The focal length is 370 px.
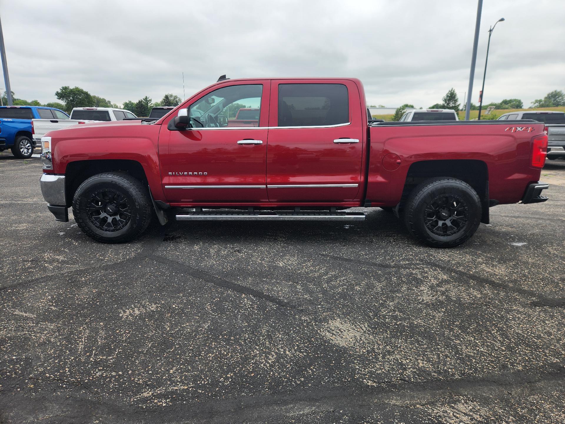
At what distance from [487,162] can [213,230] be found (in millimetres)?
3496

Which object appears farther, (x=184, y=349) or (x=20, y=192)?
(x=20, y=192)

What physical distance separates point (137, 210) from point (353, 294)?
2715 mm

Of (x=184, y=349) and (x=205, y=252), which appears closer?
(x=184, y=349)

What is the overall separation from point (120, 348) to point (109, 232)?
2383mm

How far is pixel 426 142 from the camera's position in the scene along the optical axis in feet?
13.6

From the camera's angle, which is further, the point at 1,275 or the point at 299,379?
the point at 1,275

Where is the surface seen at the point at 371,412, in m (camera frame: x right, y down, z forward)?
(0.46, 1.05, 1.92)

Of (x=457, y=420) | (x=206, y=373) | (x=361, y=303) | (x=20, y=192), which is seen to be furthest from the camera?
(x=20, y=192)

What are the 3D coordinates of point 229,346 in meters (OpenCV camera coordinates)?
(-0.36, 0.90, 2.48)

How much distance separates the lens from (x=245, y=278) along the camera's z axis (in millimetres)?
3533

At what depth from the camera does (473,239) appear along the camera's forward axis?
4.79 meters

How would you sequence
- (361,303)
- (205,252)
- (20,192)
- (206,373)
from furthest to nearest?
(20,192), (205,252), (361,303), (206,373)

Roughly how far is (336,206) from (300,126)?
1048mm

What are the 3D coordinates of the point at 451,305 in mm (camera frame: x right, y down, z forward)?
(1388, 766, 3039)

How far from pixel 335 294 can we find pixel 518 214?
4622 millimetres

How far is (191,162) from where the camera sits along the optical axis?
4277 millimetres

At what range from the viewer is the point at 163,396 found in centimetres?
203

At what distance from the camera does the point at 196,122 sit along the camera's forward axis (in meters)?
4.41

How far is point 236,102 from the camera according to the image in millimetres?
4461

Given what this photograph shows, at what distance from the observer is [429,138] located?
13.6ft

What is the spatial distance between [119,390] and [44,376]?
496mm

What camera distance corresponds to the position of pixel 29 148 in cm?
1398
